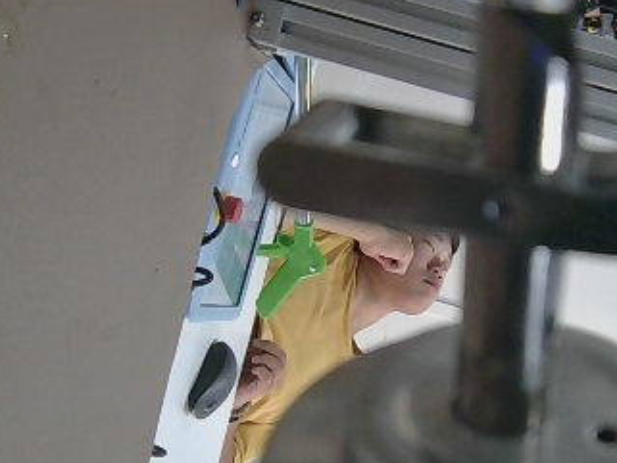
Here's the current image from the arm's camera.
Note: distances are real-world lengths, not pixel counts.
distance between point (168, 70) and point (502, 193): 39.4 centimeters
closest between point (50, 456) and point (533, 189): point (533, 189)
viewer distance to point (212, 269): 96.6 centimeters
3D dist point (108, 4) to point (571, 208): 32.6 centimeters
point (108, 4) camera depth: 42.2 centimeters
